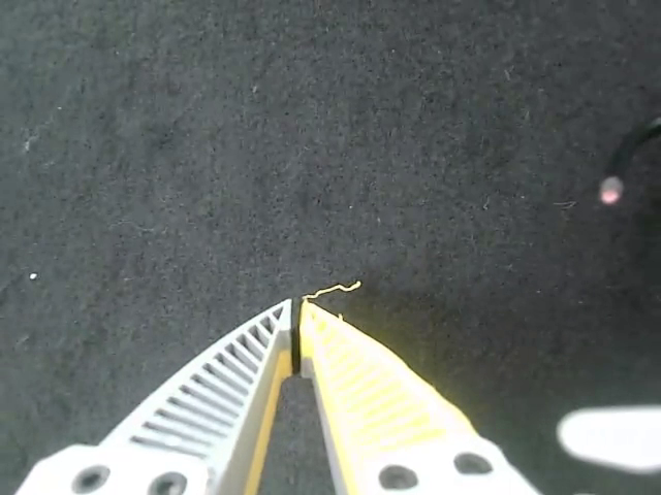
<question>Compared with point (460, 382), is point (147, 166) closer to the camera? (yes/no)</question>
<answer>no</answer>
<question>From where this photo was taken, how far away is point (143, 244)? In m, please.</question>
<answer>0.160 m</answer>
<question>How far is point (531, 442) from me, looking through this camera? In m, please.</question>
<answer>0.128 m</answer>
